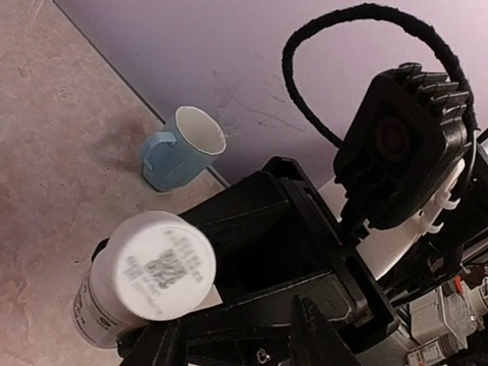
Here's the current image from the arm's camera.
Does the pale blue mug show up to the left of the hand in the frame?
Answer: yes
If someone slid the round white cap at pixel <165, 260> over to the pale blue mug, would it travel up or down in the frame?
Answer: up
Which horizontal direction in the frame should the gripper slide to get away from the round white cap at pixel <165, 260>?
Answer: right
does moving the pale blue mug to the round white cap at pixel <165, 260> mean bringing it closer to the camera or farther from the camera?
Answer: closer
